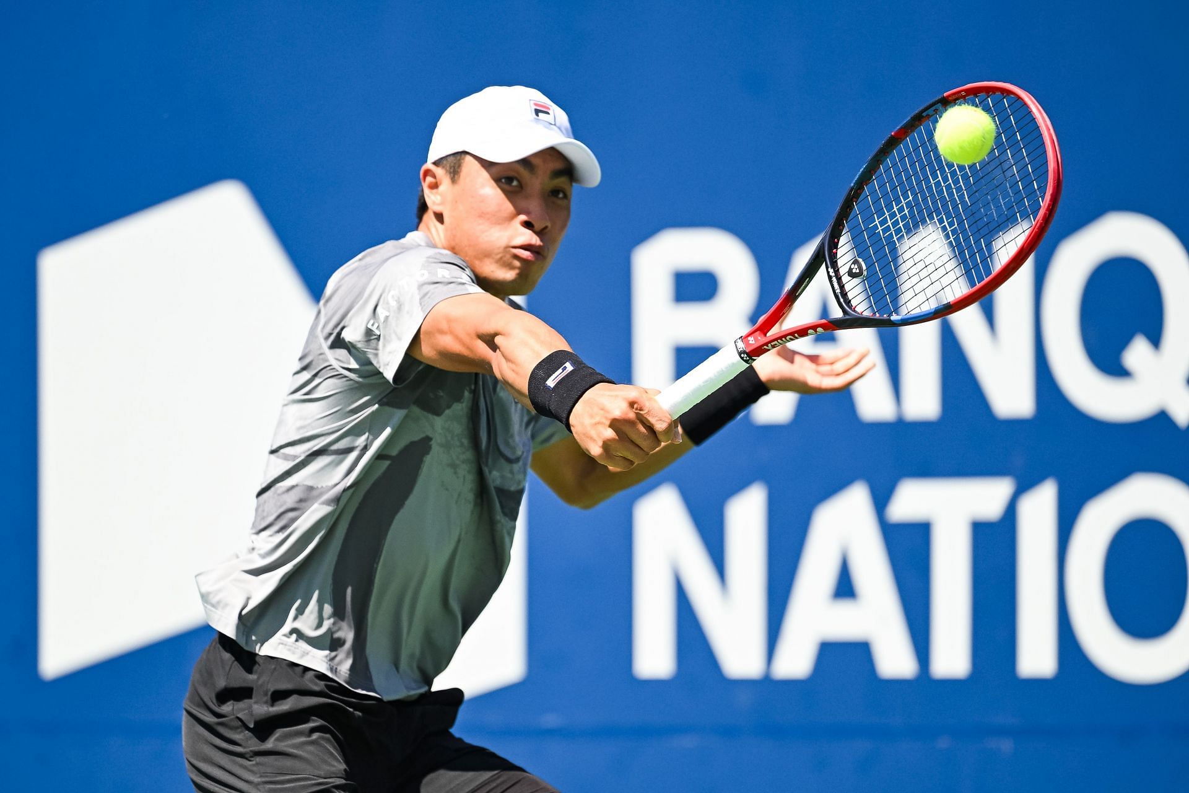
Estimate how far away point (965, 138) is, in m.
16.193
